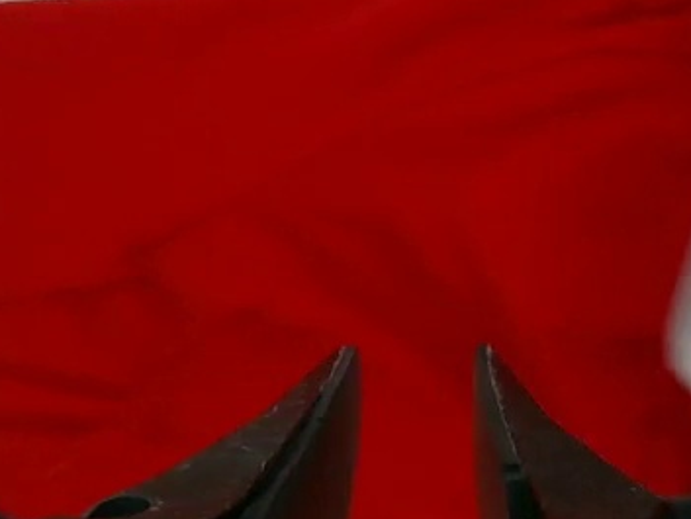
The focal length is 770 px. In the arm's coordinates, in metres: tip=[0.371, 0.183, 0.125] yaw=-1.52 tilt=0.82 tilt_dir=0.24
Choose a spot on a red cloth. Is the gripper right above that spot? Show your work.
Red cloth: pixel (96, 218)
Spot straight below the gripper: (493, 302)
Error right in the image: about -0.147 m
Error up in the image: about 0.027 m
Image right, in the arm's axes = (cos(yaw), sin(yaw)) = (cos(-1.52), sin(-1.52)) = (0.051, -0.999)
Image up, in the arm's axes = (-sin(yaw), cos(yaw)) = (0.999, 0.051)
Move = error right * image right + error up * image up = -0.147 * (0.051, -0.999) + 0.027 * (0.999, 0.051) = (0.019, 0.148) m
Target = tip + move = (0.371, 0.183) + (0.019, 0.148) = (0.390, 0.331) m
Length of the move = sqrt(0.019^2 + 0.148^2) = 0.149 m
Lined up (within 0.02 m)? 0.149 >= 0.02, so no
